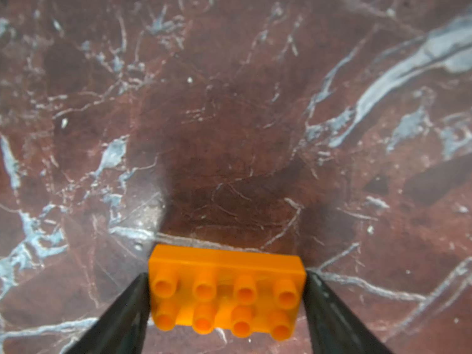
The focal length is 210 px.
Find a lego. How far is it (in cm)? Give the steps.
Location: (233, 290)
Edges: (149, 286), (300, 299)
Size in pixels = sqrt((300 - 149)^2 + (299 - 286)^2) = 152 px
True size: about 5.8 cm
Depth = focal length * true size / size in pixels = 210 * 5.8 / 152 = 8.0 cm
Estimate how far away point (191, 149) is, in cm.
8.3
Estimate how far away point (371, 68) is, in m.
0.072
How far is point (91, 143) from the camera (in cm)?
8.4
